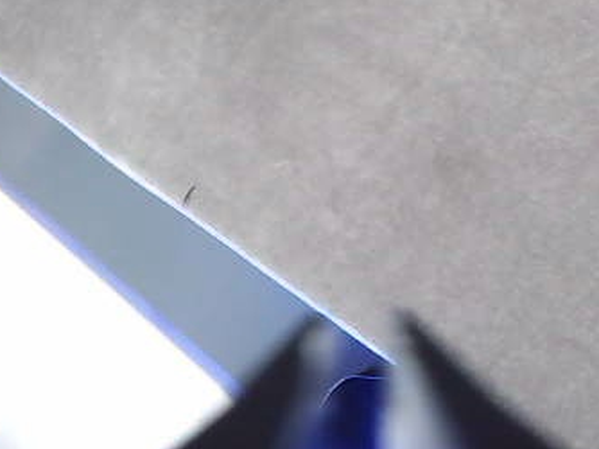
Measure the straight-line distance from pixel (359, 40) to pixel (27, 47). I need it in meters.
0.212 meters
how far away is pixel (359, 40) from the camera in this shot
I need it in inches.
14.4 inches
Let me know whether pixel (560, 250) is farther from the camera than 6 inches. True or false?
true
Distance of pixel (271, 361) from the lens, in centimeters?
10.6 centimeters
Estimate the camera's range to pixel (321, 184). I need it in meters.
0.357 meters
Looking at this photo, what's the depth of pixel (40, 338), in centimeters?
41.6 centimeters
